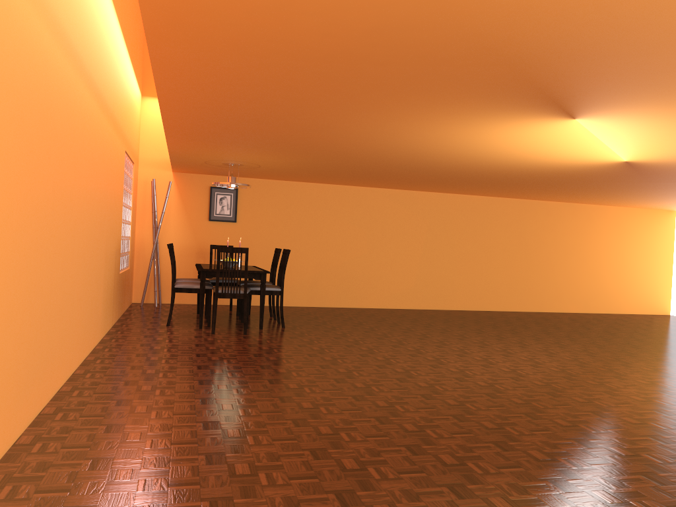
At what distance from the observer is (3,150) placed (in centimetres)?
204

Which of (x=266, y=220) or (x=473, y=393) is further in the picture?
(x=266, y=220)

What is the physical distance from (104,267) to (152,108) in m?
3.44

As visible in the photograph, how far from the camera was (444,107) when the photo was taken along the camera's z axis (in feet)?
11.5

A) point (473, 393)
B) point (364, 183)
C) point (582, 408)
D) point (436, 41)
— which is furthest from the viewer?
point (364, 183)

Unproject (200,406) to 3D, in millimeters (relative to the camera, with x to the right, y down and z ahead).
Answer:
(-704, 782, 2995)

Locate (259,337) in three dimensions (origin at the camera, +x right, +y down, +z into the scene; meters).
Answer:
(-0.71, 0.76, 5.29)

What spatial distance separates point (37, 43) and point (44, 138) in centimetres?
41

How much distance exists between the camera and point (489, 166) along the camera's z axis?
5.78m

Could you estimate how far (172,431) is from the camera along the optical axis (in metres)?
2.58

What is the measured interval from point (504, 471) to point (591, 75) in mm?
1834

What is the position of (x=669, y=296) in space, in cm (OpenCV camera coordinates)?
(545, 71, 963)

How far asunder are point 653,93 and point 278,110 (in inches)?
85.0

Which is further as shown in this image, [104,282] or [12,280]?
[104,282]

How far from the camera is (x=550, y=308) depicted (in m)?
9.07

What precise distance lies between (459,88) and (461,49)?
59cm

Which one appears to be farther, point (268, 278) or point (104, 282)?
point (268, 278)

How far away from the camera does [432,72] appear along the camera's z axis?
111 inches

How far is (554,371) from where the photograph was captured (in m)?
4.38

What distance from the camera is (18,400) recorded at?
2.39 meters

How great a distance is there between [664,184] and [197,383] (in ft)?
18.2

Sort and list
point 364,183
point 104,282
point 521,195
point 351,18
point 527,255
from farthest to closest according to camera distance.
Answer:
point 527,255
point 521,195
point 364,183
point 104,282
point 351,18

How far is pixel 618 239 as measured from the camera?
9359mm
